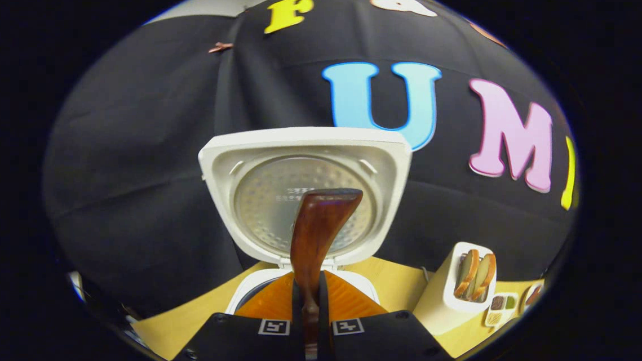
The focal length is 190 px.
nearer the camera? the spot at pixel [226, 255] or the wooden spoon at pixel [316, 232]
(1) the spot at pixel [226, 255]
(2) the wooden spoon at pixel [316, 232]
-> 2
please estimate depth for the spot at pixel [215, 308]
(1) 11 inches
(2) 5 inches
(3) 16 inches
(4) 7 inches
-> 1
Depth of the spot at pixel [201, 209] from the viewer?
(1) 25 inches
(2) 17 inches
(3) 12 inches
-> 1
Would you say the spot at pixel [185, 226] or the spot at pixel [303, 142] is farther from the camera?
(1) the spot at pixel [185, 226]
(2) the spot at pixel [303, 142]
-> 1
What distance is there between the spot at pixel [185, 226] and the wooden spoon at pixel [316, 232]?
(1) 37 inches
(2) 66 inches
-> 1
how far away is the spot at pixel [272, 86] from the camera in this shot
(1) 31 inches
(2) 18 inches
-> 2
